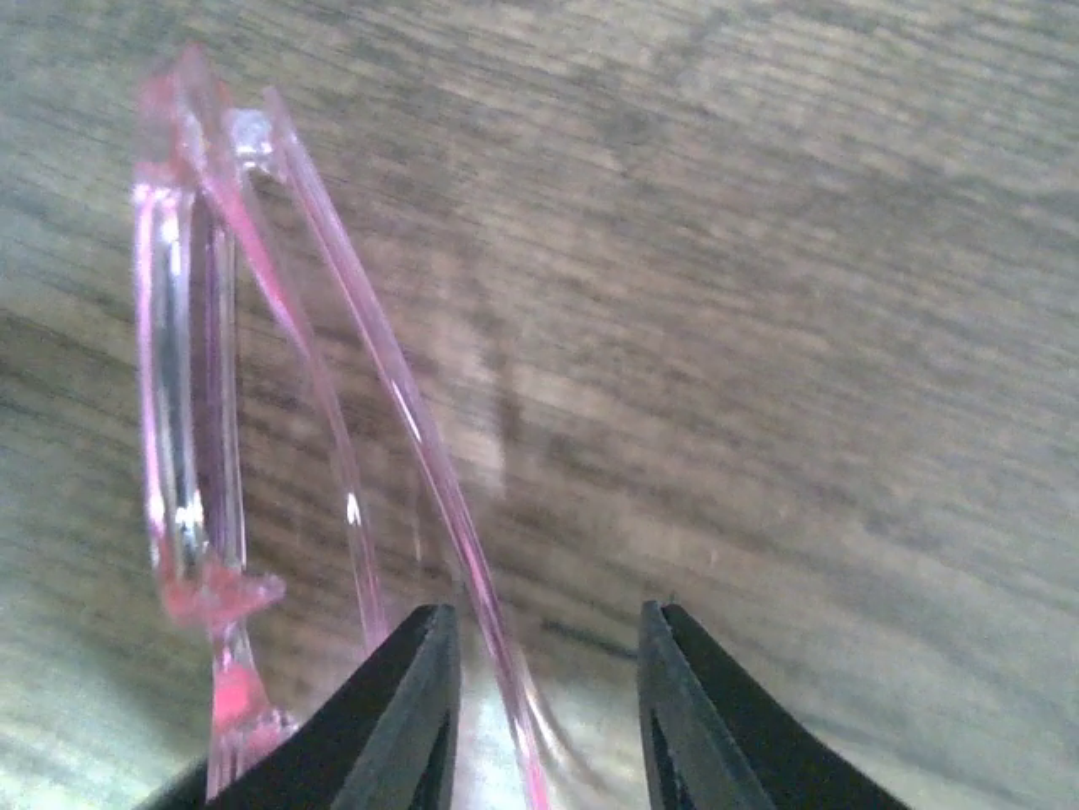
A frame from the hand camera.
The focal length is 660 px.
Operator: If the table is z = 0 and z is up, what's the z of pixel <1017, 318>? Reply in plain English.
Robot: It's 0.0 cm up.
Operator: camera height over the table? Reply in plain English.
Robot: The camera is at 9.9 cm.
